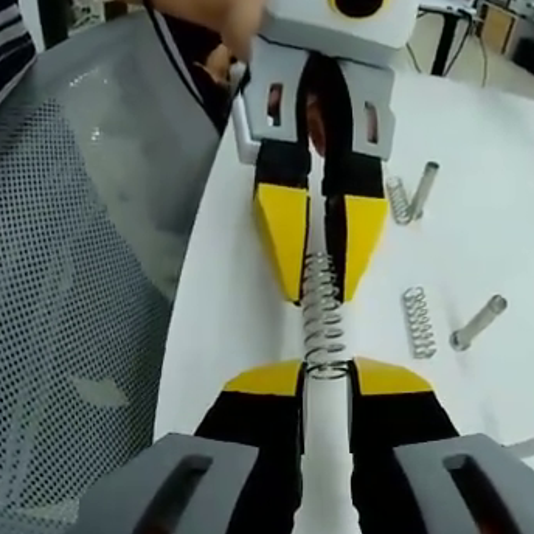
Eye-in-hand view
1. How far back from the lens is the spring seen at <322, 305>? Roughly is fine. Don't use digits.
thirteen centimetres
